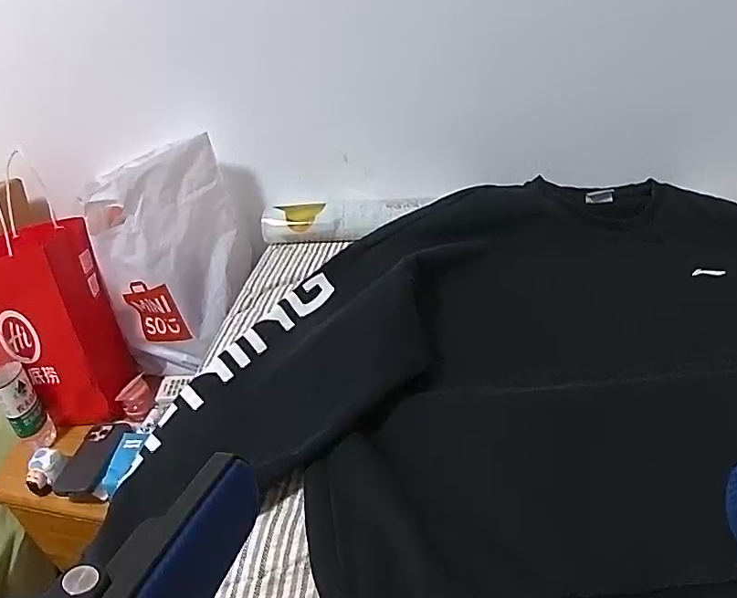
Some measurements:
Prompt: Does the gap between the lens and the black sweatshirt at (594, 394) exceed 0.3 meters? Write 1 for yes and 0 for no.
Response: 1

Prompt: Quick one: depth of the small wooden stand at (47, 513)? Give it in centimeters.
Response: 61

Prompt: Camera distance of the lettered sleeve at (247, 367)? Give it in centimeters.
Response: 54

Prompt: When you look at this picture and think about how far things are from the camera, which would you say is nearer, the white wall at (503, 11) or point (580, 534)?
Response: point (580, 534)

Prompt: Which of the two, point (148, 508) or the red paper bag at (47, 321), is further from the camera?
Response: red paper bag at (47, 321)

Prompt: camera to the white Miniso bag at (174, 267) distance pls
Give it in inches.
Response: 28

